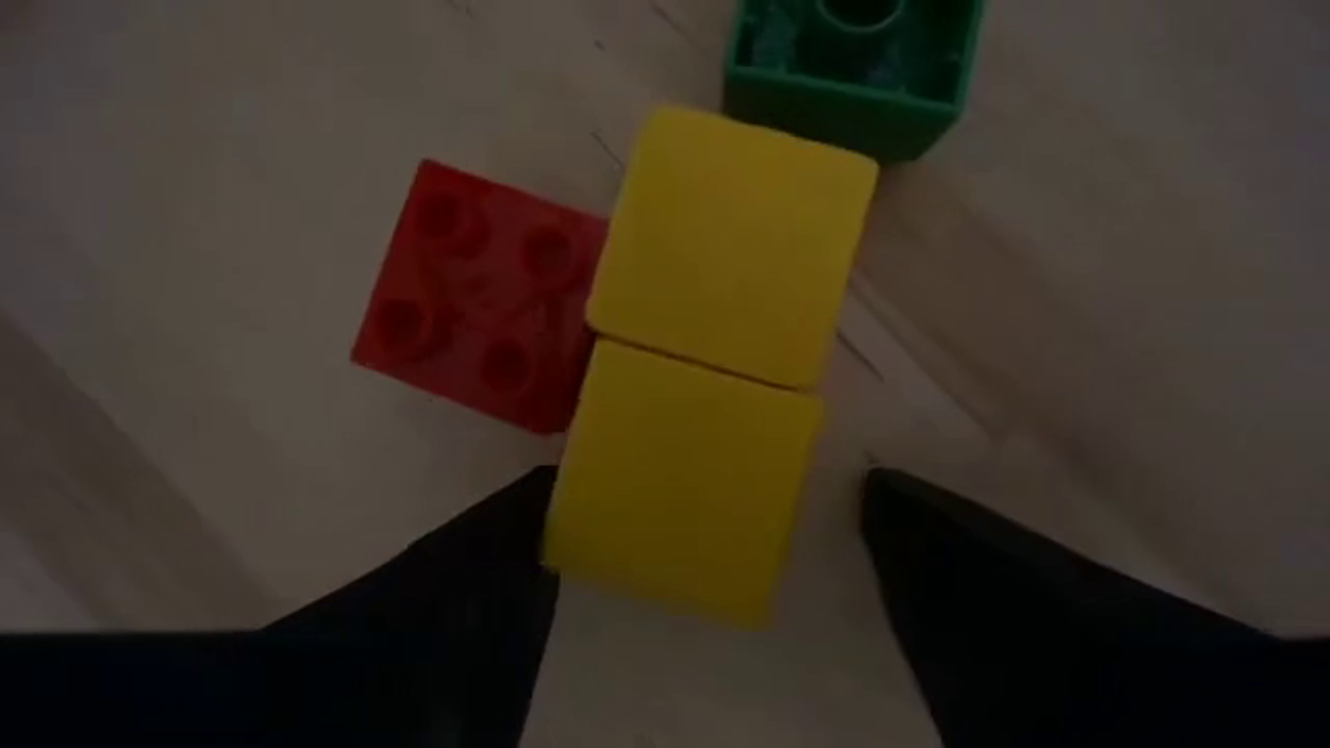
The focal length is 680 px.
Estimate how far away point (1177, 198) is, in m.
0.10
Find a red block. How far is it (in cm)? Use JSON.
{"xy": [479, 296], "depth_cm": 9.1}
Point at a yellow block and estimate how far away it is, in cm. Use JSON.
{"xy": [705, 385], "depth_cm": 7.9}
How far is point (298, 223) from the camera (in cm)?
11.5
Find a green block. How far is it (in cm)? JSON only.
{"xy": [853, 73], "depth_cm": 9.0}
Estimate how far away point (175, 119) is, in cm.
11.6
